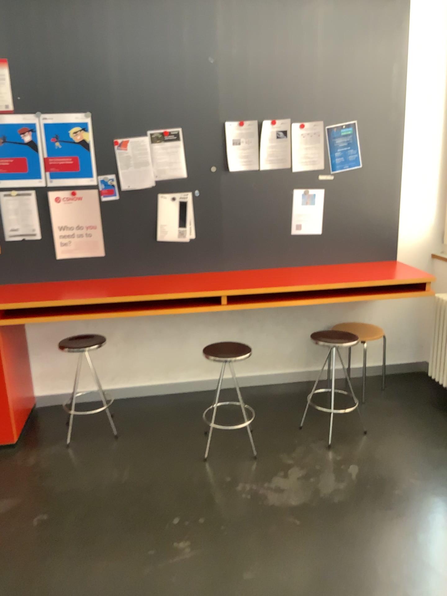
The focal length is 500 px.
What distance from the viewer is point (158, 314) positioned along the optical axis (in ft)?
9.69

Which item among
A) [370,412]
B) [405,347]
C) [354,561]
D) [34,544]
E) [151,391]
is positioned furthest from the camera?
[405,347]

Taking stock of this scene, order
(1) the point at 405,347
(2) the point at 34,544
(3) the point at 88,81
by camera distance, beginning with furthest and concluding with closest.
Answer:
(1) the point at 405,347 > (3) the point at 88,81 > (2) the point at 34,544

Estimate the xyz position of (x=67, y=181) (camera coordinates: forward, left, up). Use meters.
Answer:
(3.11, 0.97, 0.69)

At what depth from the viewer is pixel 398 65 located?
3.23 m

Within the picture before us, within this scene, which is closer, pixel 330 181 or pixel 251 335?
pixel 330 181

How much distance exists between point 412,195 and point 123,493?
2.71 metres

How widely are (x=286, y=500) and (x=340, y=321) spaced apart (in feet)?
5.37

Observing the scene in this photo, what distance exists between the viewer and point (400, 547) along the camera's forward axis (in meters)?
2.10

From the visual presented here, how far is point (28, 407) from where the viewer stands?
3.13m

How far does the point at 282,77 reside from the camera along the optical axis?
3152mm

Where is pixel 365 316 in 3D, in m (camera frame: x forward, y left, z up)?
(3.76, -1.08, -0.19)

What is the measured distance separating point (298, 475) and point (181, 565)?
82cm

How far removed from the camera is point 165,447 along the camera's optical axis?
2922 mm

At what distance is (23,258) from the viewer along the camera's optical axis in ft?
10.5

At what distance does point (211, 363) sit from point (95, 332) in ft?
2.83

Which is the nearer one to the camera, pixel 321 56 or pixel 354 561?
pixel 354 561

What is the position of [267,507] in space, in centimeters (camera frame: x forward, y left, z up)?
(237, -22, -103)

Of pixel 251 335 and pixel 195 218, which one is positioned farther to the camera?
pixel 251 335

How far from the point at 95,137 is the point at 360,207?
5.95ft

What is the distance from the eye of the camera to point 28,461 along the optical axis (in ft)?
9.24

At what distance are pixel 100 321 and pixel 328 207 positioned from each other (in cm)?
171

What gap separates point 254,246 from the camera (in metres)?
3.38
